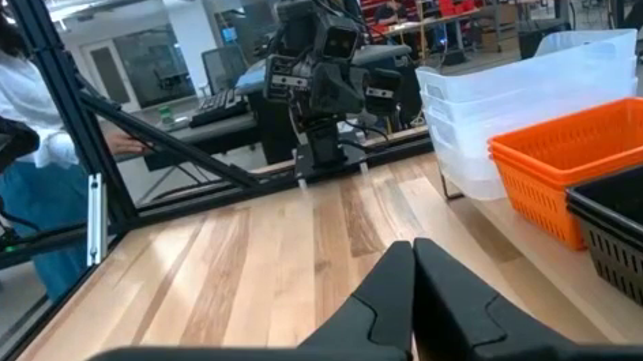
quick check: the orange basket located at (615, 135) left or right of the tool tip right
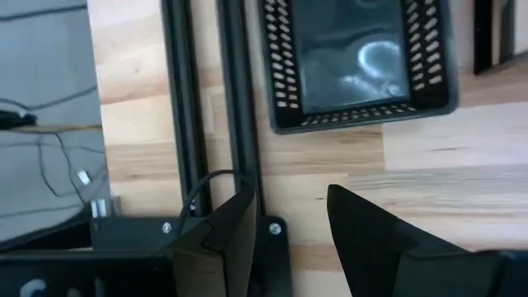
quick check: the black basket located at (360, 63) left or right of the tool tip right
